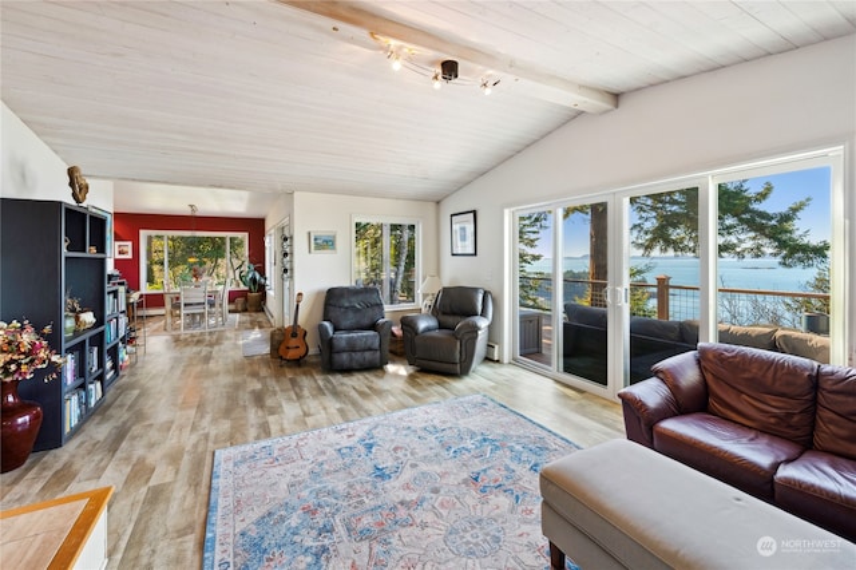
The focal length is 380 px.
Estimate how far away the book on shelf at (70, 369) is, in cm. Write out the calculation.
Opposite edges: (70, 353), (69, 385)
Real size ~ 24.8 cm
Size in pixels = sqrt((70 - 69)**2 + (385 - 353)**2) = 32 px
Depth = focal length * real size / size in pixels = 380 * 24.8 / 32 = 294.5 cm
